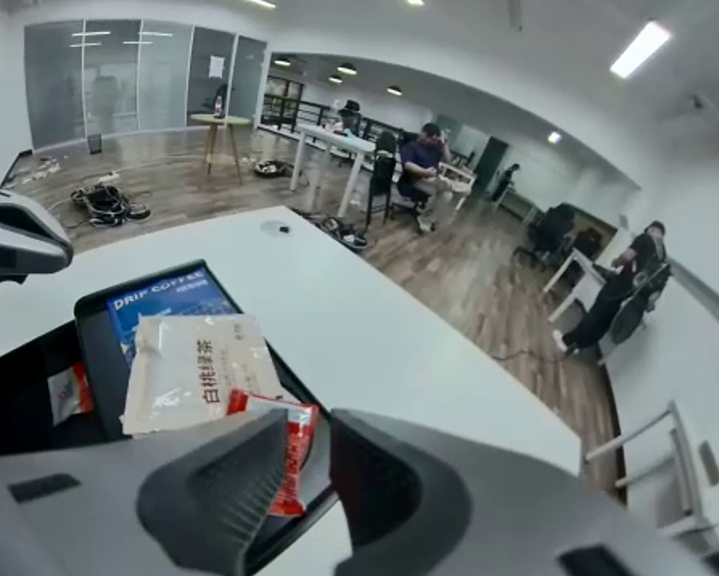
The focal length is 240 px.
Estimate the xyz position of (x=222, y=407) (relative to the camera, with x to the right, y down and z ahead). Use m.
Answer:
(-0.085, 0.078, 0.130)

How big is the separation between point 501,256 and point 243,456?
406.4 centimetres

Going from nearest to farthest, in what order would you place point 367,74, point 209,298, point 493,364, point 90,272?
point 209,298
point 90,272
point 493,364
point 367,74

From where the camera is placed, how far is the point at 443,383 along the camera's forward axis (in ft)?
1.065

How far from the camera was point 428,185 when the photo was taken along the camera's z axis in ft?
9.034

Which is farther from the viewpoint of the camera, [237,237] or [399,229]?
[399,229]

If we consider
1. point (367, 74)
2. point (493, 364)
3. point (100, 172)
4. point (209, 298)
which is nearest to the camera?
point (209, 298)

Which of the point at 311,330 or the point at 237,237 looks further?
the point at 237,237

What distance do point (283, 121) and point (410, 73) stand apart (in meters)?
2.786

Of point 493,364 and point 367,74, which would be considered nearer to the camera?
point 493,364

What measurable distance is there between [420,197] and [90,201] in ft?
11.055

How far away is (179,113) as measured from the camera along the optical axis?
3.264 m

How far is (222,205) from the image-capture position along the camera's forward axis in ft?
6.341

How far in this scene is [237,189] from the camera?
2.261 metres

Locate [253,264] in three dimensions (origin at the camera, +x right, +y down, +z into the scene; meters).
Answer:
(-0.172, -0.039, 0.369)

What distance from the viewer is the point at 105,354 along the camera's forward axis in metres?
0.119

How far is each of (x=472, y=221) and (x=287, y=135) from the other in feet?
13.613

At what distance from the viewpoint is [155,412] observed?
0.103 metres

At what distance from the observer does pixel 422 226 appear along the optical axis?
118.51 inches

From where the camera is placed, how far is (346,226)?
210.8 cm

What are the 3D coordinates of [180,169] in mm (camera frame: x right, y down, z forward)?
(-2081, -1459, 2243)

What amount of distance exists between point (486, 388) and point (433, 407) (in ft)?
0.380

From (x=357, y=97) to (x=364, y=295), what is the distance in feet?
17.515
